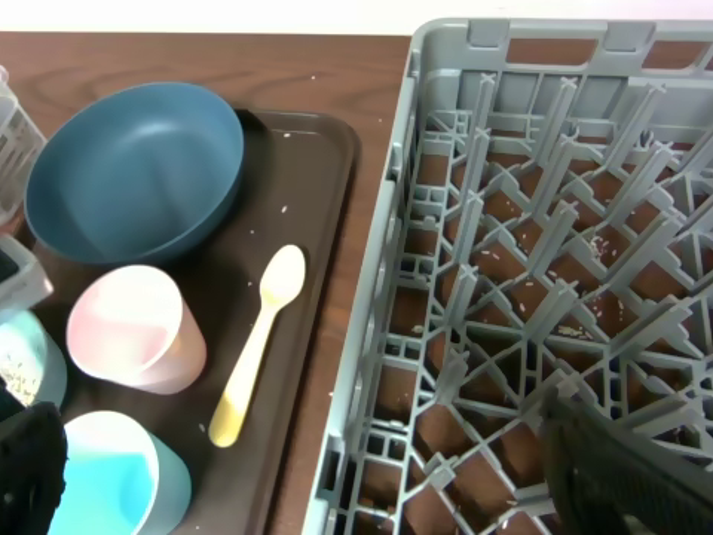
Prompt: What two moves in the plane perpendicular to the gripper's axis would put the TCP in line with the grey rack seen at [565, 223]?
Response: right: 17.5 cm, down: 3.3 cm

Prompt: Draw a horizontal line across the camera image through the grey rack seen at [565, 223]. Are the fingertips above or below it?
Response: below

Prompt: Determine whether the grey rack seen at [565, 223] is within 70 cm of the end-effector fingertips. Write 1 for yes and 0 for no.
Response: 1

